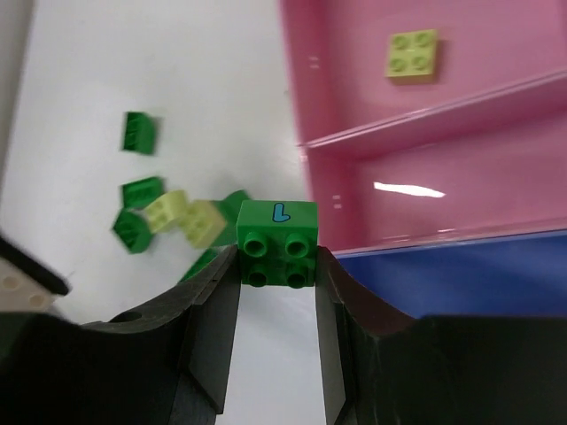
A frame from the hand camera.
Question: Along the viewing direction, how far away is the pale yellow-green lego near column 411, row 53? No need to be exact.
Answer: Approximately 24 cm

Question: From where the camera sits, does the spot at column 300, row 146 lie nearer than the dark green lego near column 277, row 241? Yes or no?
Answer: No

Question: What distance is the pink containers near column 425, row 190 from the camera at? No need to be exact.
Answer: Approximately 26 cm

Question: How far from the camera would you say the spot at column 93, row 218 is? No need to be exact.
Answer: Approximately 48 cm

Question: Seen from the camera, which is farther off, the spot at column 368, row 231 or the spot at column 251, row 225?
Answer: The spot at column 368, row 231

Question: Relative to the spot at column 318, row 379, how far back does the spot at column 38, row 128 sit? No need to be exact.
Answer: Approximately 25 cm

